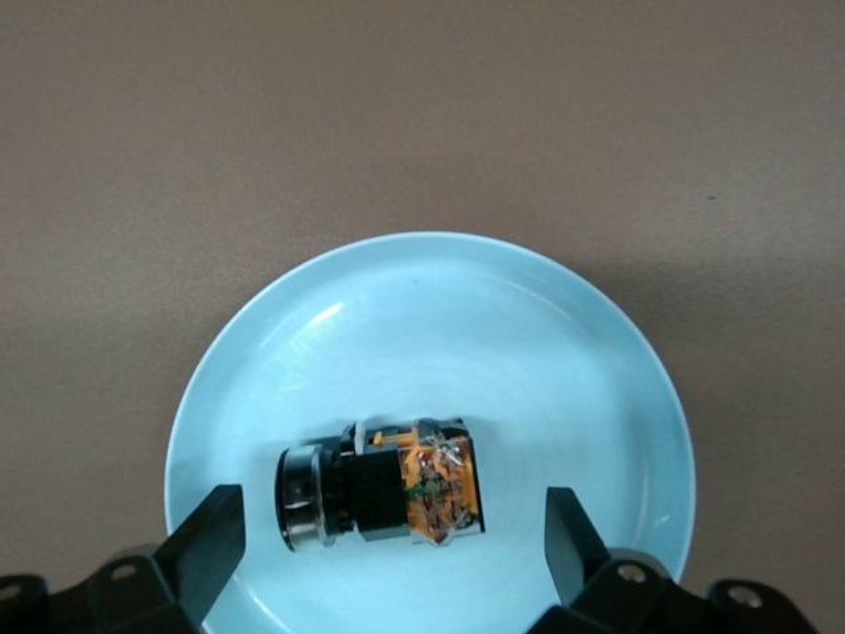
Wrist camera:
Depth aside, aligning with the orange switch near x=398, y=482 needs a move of 0.0 in right and 0.4 in up.
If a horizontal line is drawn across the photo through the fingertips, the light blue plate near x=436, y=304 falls above it.
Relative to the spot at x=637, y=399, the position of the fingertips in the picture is lower.
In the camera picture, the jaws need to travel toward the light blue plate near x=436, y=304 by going up.
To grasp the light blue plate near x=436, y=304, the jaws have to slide right.
